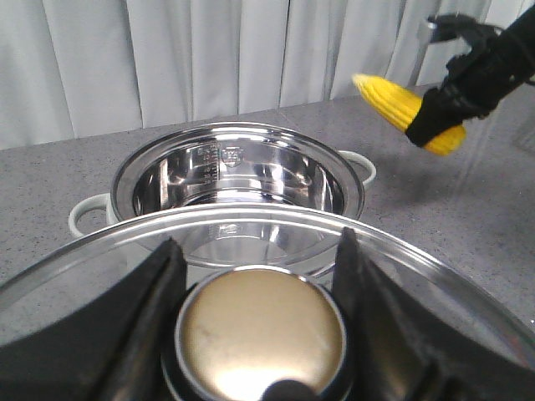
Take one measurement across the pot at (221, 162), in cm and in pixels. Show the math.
Actual size ≈ 26.6 cm
Opposite edges: (112, 182), (372, 164)
Size in the image = √((372 − 112)² + (182 − 164)²) = 261 px
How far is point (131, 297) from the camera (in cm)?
8.4
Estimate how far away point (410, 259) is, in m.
0.17
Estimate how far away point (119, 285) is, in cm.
8.8
